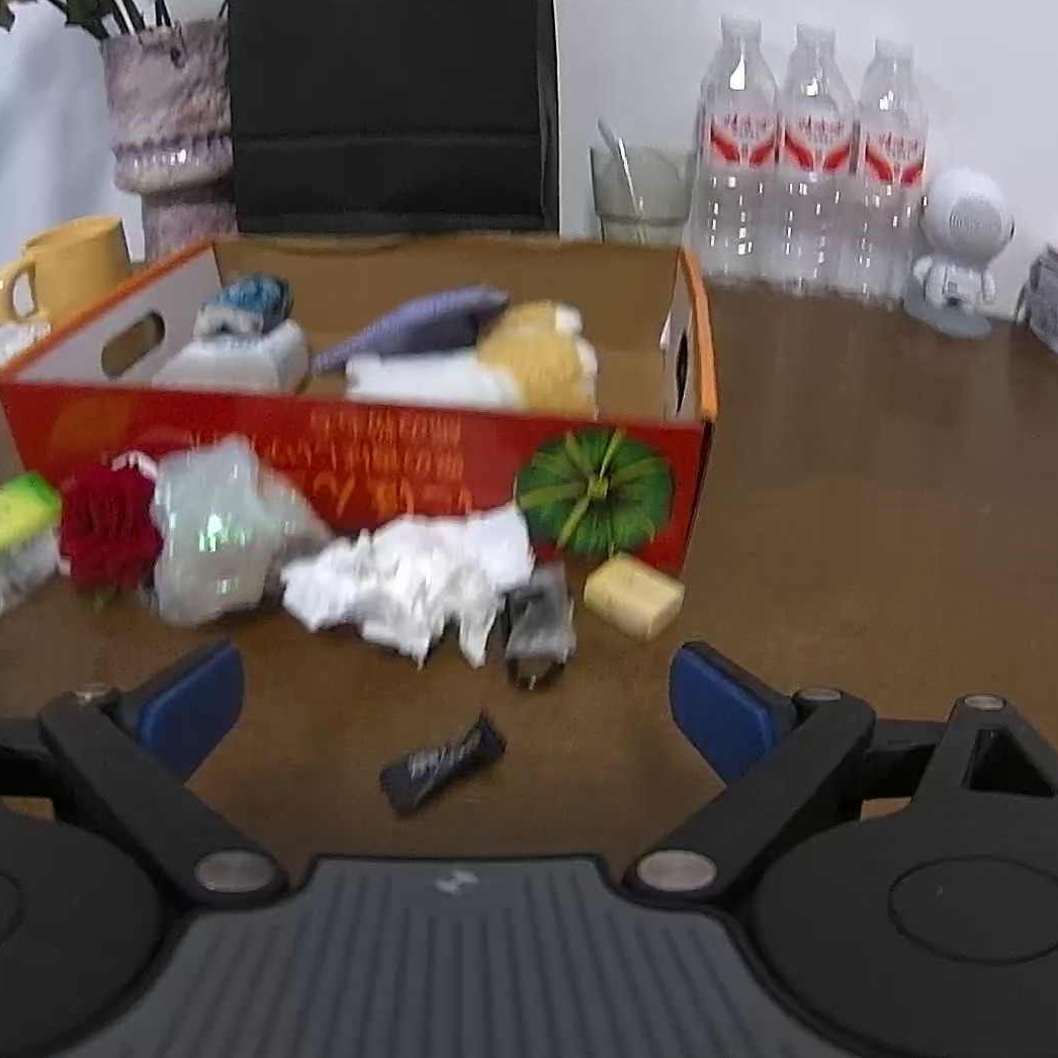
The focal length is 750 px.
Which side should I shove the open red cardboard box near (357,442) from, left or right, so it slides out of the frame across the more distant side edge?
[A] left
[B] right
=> A
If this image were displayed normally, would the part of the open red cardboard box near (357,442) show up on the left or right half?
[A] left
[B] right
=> A
